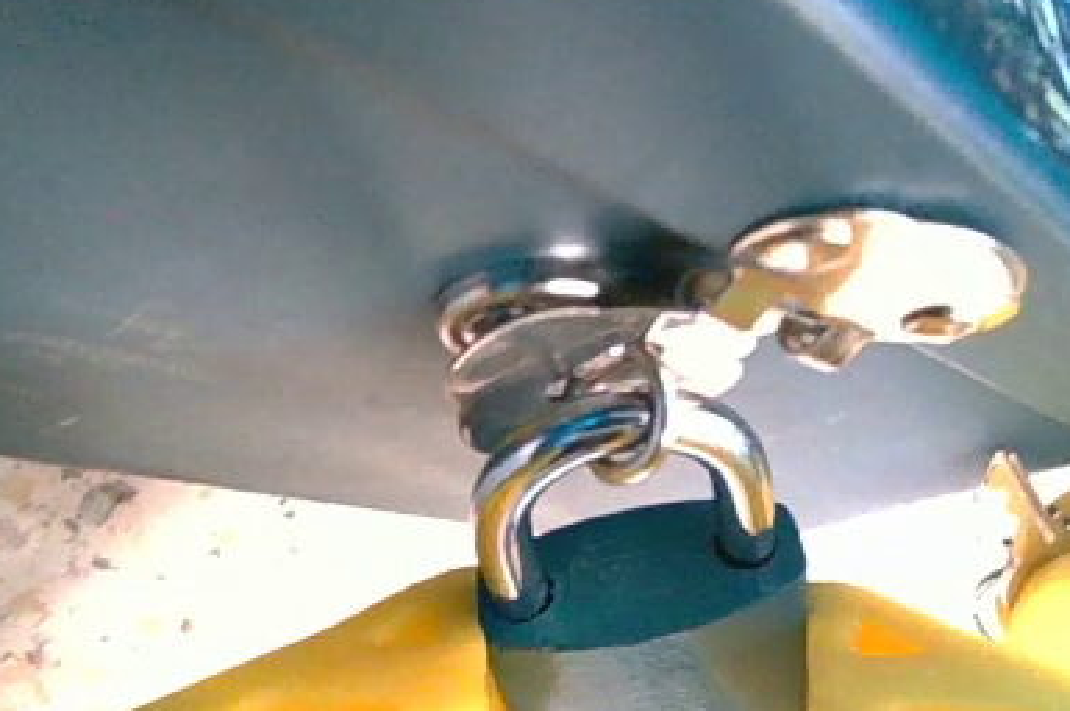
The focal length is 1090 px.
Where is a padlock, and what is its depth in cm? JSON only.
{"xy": [643, 629], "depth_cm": 7.7}
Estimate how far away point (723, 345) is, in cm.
7.3
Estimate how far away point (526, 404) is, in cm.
7.7
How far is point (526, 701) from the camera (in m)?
0.08
